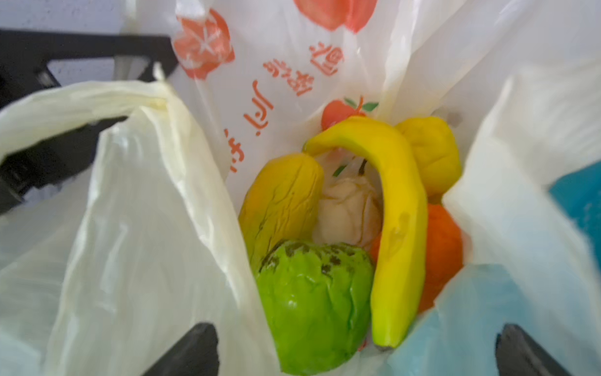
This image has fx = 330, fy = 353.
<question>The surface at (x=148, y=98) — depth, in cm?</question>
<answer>14.0 cm</answer>
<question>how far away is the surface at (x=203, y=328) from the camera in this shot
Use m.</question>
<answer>0.098 m</answer>
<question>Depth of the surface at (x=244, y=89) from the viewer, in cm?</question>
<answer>20.6 cm</answer>
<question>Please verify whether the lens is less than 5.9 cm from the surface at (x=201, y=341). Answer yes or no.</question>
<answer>No</answer>
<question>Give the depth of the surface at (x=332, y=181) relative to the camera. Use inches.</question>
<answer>10.1 in</answer>
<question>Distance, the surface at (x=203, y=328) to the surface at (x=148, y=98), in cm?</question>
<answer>8.7 cm</answer>
